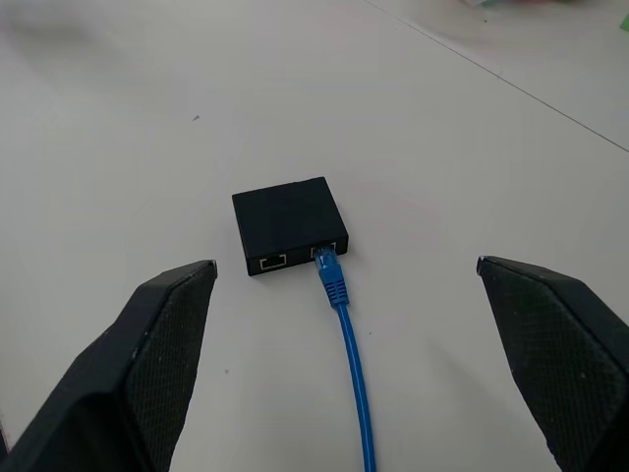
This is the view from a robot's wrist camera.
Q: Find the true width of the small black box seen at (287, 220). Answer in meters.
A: 0.05 m
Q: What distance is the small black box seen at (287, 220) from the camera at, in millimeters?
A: 204 mm
